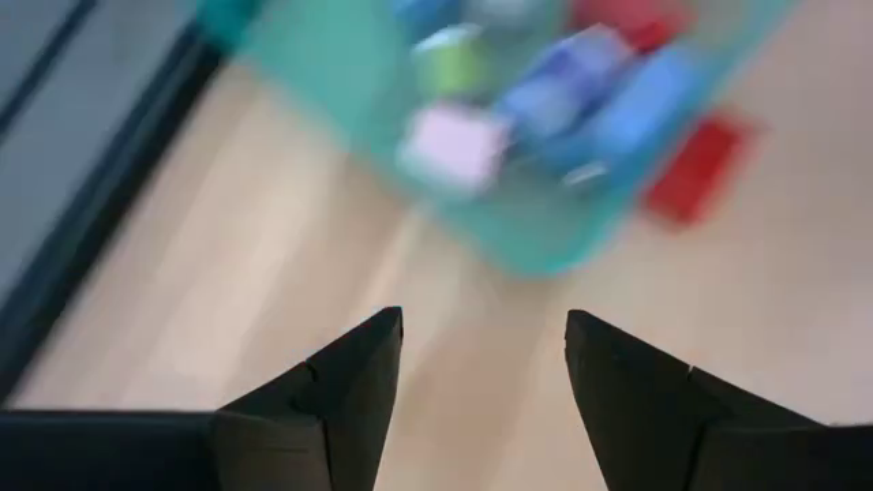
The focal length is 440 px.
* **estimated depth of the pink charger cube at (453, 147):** 22.7 cm
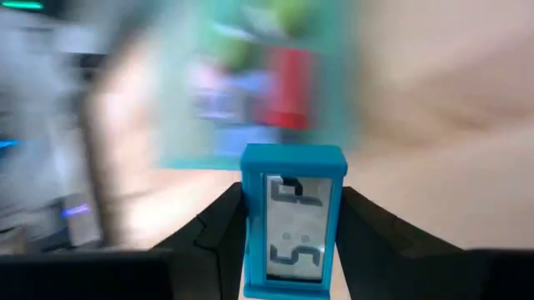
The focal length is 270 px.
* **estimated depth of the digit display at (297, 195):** 9.3 cm
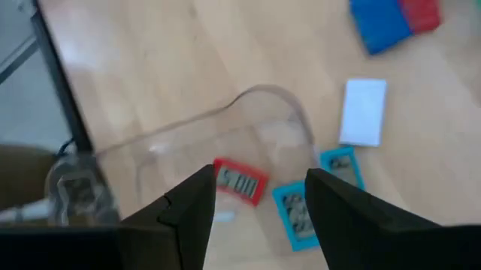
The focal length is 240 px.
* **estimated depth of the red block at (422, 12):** 21.8 cm
